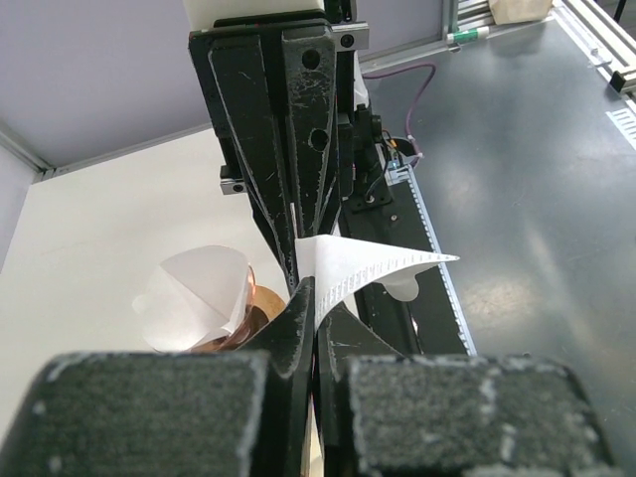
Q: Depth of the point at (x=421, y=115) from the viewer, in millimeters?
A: Estimated at 736 millimeters.
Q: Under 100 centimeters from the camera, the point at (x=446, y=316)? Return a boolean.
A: true
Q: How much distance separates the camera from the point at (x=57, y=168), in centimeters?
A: Estimated at 96.7 centimeters.
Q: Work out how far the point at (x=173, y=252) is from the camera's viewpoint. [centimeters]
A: It's roughly 71.2 centimeters from the lens.
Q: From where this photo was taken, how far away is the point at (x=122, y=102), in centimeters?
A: The camera is 87.1 centimeters from the point at (x=122, y=102).
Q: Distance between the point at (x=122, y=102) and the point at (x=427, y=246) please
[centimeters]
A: 74.5 centimeters
